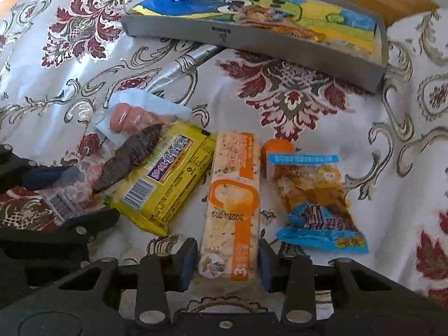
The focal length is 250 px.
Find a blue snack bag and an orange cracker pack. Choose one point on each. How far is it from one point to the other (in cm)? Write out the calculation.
Blue snack bag: at (307, 181), depth ≈ 18.8 cm
Orange cracker pack: at (229, 243), depth ≈ 13.1 cm
Gap across the image ≈ 7.0 cm
Depth gap = 18.8 - 13.1 = 5.7 cm
Total distance = sqrt(gap across the image^2 + depth gap^2) = sqrt(7.0^2 + 5.7^2) = 9.0 cm
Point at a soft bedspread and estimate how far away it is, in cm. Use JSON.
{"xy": [414, 146], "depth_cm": 19.4}
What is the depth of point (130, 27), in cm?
29.8
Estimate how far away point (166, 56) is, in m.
0.296
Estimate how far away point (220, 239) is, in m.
0.132
